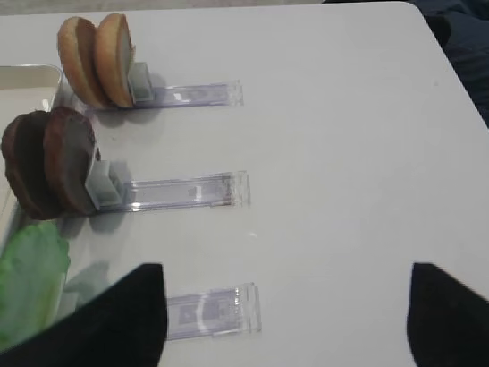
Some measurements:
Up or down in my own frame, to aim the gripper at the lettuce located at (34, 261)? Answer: Down
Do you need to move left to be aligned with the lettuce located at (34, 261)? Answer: Yes
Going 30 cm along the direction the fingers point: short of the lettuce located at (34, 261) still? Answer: No
